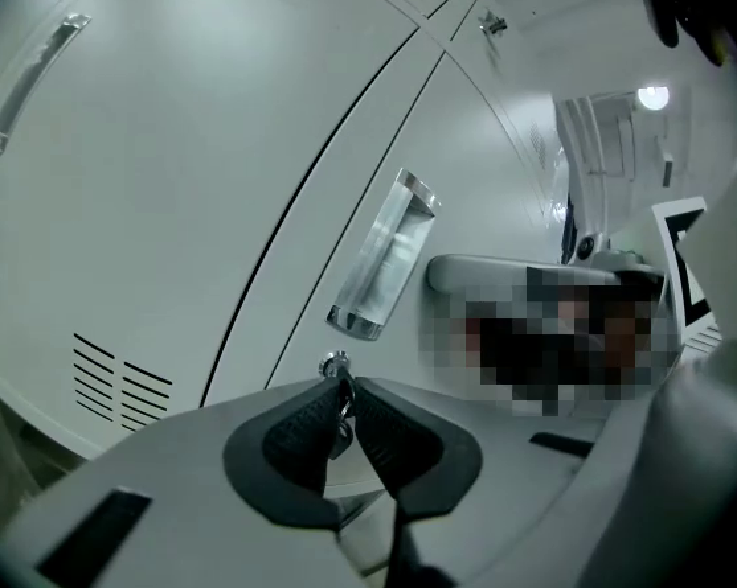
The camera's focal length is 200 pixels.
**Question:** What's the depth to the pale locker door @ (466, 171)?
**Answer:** I'd estimate 14.4 centimetres.

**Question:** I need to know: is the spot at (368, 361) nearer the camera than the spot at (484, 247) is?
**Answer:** Yes

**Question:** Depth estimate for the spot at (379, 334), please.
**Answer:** Its depth is about 13.9 centimetres.

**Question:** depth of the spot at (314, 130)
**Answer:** The spot at (314, 130) sits about 8.4 centimetres away.

